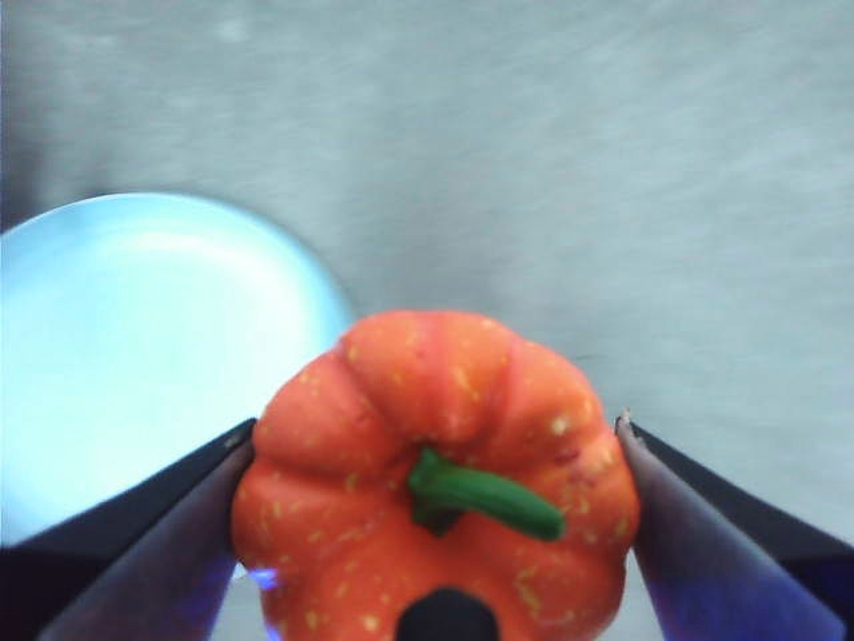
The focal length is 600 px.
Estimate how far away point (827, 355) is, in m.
0.482
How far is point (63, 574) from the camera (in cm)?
7.5
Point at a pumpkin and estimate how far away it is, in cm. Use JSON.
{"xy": [434, 473], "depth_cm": 9.5}
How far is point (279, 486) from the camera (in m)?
0.100
